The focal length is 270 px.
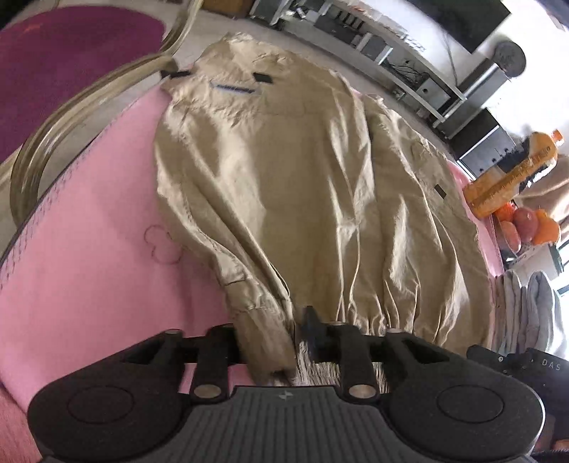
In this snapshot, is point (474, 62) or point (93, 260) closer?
point (93, 260)

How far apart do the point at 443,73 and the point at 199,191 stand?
8.253 ft

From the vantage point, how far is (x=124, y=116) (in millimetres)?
189

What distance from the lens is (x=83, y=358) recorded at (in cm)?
10.6

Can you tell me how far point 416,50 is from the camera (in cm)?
150.1

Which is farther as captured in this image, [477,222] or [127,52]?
[477,222]

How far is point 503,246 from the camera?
0.438m

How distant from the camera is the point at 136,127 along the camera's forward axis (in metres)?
0.191

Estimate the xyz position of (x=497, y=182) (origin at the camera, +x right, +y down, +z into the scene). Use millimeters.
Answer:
(430, -144, 405)

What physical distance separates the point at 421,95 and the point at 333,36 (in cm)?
87.1

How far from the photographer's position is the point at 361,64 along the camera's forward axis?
1725mm

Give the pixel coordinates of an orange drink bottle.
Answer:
(512, 175)

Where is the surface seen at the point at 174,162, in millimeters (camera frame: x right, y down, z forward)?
(-78, -62, 164)

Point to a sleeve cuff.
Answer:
(263, 338)

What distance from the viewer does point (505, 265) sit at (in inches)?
17.41

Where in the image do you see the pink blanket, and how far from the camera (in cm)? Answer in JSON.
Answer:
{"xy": [89, 267], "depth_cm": 13.1}

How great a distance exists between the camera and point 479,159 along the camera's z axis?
177.4cm

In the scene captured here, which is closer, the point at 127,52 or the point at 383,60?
the point at 127,52

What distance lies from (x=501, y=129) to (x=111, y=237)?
8.229 ft

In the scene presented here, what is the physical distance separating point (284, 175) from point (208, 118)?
81 millimetres

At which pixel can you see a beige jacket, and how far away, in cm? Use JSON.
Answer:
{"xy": [302, 178], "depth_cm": 21.1}
